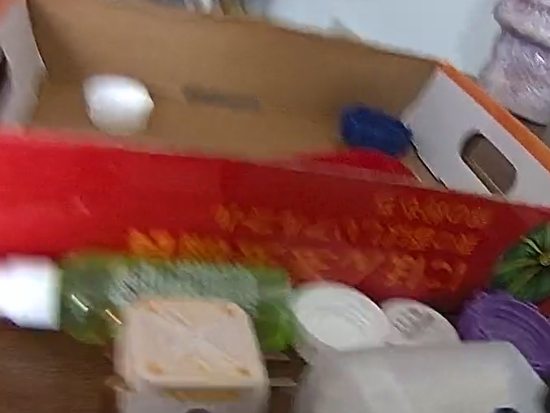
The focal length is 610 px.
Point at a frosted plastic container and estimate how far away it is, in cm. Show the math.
Position in the image: (184, 357)
Opposite edges: (116, 373), (266, 373)
Size in the image = 266 - 116 = 150 px
Real size ~ 4.7 cm
Depth = focal length * real size / size in the image = 610 * 4.7 / 150 = 19.1 cm
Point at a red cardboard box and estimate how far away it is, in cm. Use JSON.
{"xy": [7, 166], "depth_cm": 17.8}
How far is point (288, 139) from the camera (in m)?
0.405
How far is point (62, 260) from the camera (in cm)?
20.9
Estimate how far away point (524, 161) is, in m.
0.367
